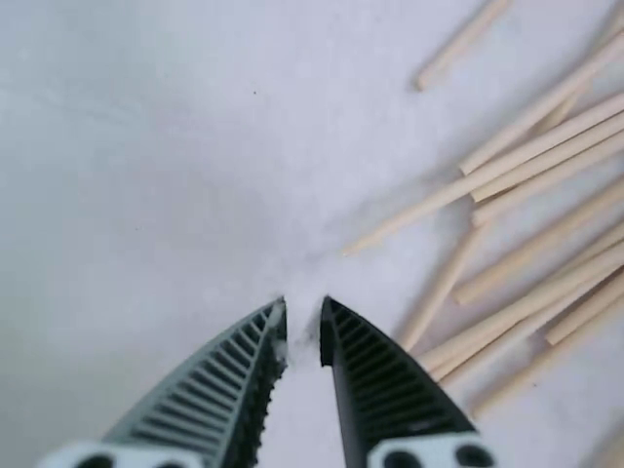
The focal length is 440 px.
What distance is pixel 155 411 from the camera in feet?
0.282

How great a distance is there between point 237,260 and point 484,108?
10.9 cm

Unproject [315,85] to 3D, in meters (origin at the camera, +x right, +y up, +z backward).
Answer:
(0.004, 0.054, -0.165)

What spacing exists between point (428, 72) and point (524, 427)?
5.37 inches

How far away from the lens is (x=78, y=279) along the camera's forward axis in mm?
176

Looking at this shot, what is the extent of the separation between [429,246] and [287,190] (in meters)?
0.058

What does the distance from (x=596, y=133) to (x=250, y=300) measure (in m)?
0.139

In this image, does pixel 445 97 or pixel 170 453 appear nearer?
pixel 170 453

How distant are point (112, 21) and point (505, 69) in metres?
0.147

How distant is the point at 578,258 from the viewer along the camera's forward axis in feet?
0.531

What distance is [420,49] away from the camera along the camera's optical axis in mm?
163

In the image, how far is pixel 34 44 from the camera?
6.66 inches

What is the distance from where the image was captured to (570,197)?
16.4 cm

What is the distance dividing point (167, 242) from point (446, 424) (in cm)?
12.4

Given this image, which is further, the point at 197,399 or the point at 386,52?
the point at 386,52

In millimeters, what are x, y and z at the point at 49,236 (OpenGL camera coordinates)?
(-100, -2, -175)

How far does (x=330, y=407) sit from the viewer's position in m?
0.173

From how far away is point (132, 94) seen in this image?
16.9cm

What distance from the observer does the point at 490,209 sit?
161mm

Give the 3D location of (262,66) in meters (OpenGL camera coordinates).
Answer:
(-0.015, 0.061, -0.166)
